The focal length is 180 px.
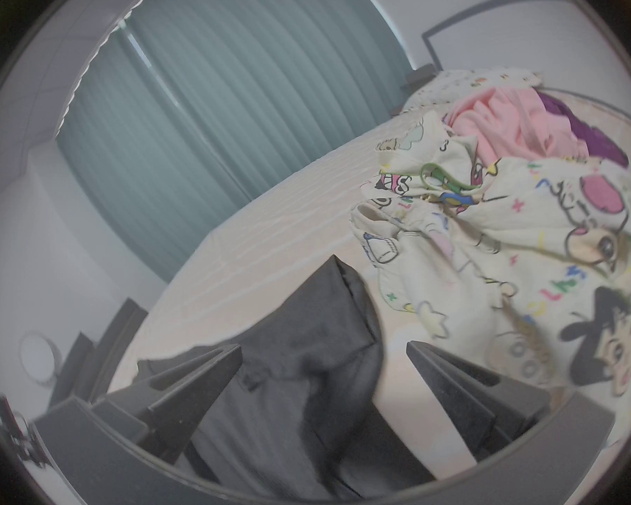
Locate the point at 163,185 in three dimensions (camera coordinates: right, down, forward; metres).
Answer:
(-1.357, -0.598, 1.266)

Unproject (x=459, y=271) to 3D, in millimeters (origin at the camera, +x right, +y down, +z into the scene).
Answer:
(76, 10, 79)

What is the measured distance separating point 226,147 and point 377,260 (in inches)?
59.47

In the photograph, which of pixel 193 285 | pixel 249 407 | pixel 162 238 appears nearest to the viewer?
pixel 249 407

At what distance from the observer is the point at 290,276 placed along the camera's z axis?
0.241m

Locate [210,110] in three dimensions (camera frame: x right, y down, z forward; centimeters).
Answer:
(-77.8, -104.9, 100.8)

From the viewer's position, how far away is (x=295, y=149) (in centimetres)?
124.7

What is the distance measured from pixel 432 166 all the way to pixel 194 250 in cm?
205.8

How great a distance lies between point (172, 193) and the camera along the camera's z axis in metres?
1.318

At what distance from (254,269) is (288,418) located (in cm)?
25.6

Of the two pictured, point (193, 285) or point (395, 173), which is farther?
point (193, 285)

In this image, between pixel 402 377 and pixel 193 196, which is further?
pixel 193 196

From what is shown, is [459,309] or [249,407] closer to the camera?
[459,309]

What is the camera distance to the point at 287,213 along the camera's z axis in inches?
18.33

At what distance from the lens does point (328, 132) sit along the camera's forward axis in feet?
3.909

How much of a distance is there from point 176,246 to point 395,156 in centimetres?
212.4

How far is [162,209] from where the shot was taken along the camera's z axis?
1383 mm

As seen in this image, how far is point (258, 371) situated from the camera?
13.6 centimetres

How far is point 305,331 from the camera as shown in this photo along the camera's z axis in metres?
0.141

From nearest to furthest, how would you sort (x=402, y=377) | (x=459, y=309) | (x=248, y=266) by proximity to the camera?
(x=459, y=309) < (x=402, y=377) < (x=248, y=266)

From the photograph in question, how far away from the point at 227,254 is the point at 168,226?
1575 mm

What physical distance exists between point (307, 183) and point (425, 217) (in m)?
0.552

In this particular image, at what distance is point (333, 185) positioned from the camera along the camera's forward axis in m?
0.431
